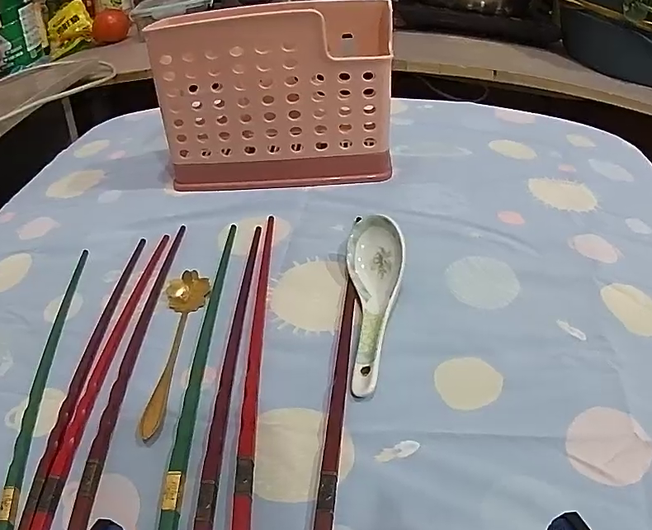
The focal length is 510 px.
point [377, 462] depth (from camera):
0.213 m.
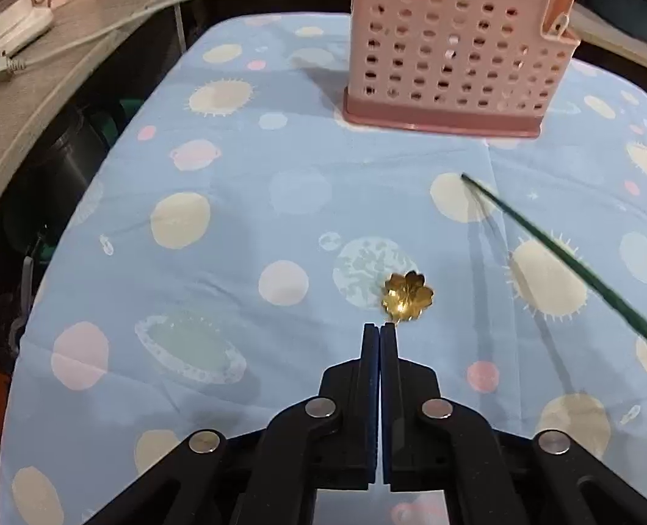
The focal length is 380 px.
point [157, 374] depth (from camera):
0.194 m.
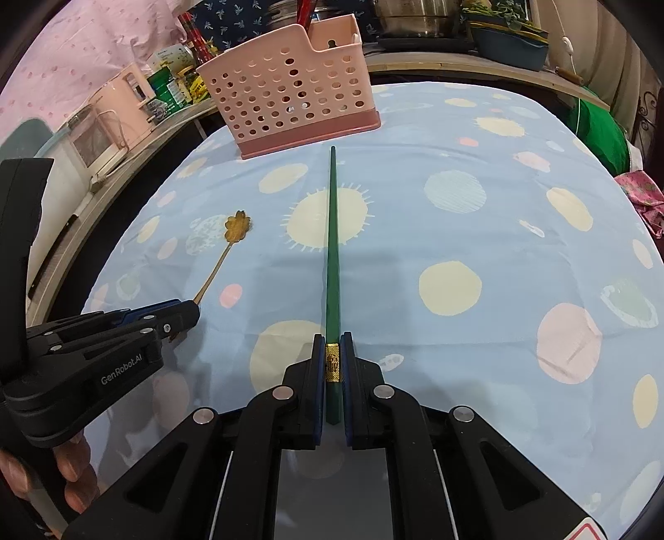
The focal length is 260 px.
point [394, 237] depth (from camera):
0.158 m.
